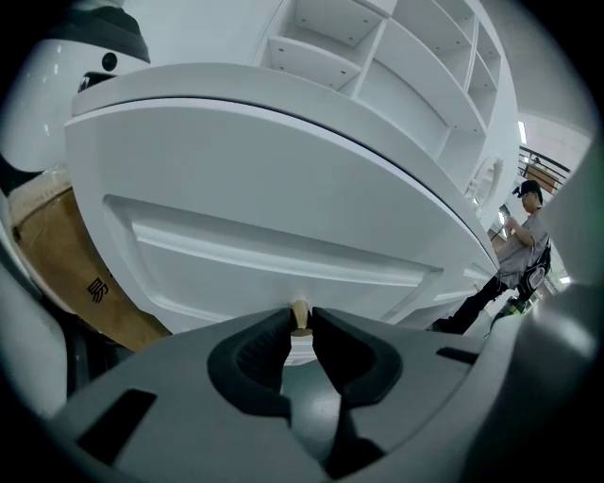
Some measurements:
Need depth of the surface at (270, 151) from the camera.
3 inches

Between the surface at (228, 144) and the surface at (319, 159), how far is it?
2 inches

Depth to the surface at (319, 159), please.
3 inches

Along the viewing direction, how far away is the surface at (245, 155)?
3 inches

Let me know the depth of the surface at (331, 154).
3 inches

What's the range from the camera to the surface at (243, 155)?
3 inches

